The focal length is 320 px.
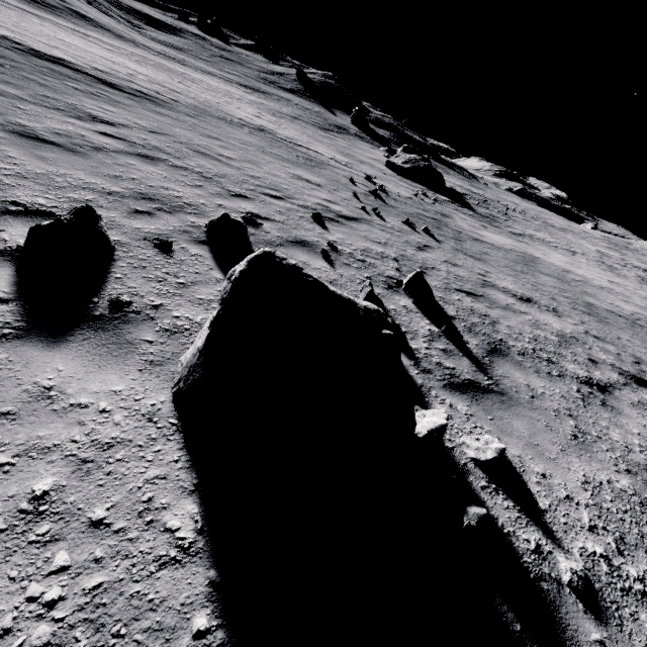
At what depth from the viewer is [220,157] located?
31.3ft

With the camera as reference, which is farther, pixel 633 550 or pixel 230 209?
pixel 230 209

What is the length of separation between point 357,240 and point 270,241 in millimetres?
2760

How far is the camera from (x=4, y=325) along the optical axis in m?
2.51

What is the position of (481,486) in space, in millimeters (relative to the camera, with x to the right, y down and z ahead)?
(1473, 1520, 3012)

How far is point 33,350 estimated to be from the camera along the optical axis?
95.7 inches

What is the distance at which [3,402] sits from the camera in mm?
2059

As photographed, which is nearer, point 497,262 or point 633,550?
point 633,550

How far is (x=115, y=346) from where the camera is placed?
2.74 m

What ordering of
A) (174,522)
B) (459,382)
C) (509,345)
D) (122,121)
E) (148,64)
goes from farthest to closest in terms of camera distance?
(148,64)
(122,121)
(509,345)
(459,382)
(174,522)

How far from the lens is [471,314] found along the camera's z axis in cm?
664

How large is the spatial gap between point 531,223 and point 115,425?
131 feet

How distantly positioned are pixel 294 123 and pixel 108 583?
3551 cm

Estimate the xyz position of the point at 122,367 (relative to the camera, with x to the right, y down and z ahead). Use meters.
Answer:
(-1.61, 0.35, 2.60)

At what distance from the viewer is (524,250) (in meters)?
17.5

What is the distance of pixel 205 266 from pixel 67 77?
38.0 feet

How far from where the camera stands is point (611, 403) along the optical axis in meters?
5.61

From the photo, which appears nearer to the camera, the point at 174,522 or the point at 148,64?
the point at 174,522

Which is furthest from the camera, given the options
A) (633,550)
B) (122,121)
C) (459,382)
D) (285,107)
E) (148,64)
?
(285,107)

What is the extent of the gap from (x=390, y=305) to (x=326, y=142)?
2752 centimetres

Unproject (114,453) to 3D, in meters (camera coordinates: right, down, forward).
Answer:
(-1.33, 0.83, 2.06)

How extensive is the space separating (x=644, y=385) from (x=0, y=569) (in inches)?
396

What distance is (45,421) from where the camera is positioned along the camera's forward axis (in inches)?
81.3
